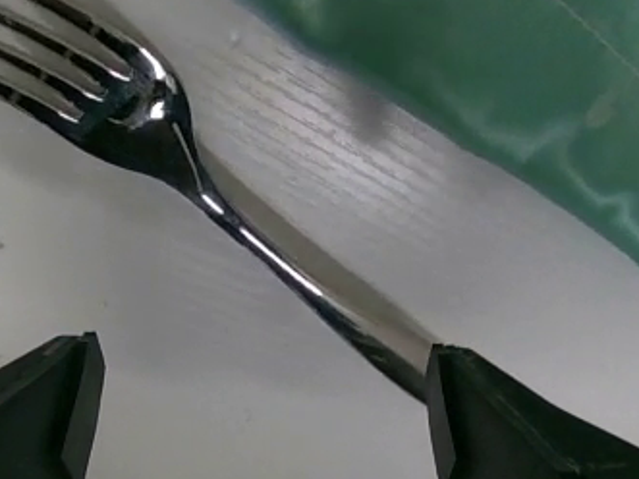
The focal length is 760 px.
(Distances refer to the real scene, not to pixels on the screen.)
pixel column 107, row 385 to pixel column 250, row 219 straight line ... 0.07 m
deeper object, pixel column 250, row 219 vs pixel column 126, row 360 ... pixel column 126, row 360
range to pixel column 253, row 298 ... 0.19 m
